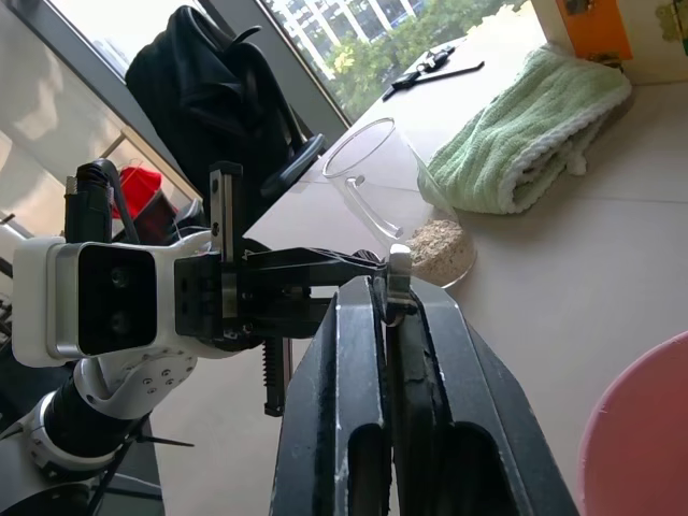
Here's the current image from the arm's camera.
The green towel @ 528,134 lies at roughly 32 cm from the camera.
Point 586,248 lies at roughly 28 cm from the camera.
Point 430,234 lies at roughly 33 cm from the camera.
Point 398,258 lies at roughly 8 cm from the camera.
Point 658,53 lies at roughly 30 cm from the camera.
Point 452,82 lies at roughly 63 cm from the camera.
